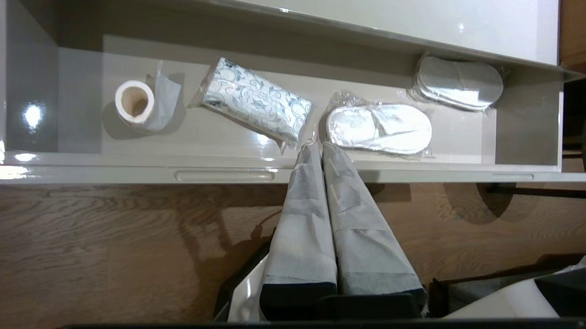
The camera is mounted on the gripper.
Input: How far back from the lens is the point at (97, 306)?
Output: 85.2 cm
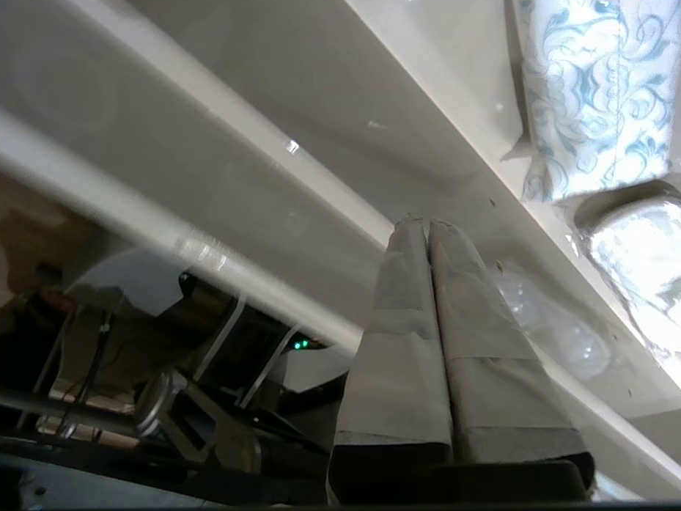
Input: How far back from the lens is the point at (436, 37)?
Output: 32.9 cm
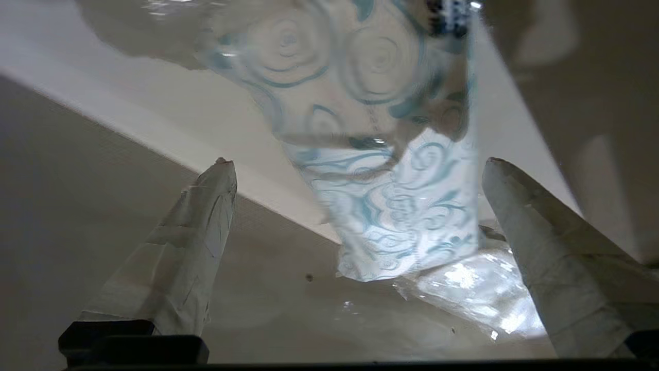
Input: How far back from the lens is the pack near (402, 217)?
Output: 16.6 cm
